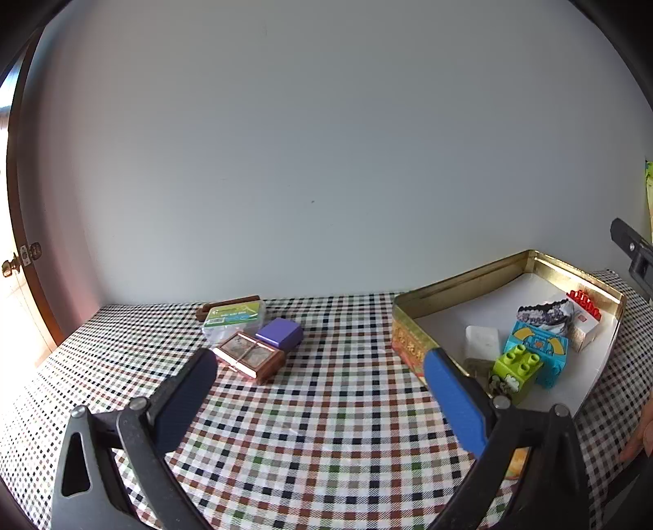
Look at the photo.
range the spot at [159, 295] to the spot at [166, 327] (cm) ... 9.3
distance between the spot at [294, 486] and the spot at [381, 184] (cm) ... 32.3
larger camera distance the spot at [159, 295] or the spot at [445, 308] ... spot at [159, 295]
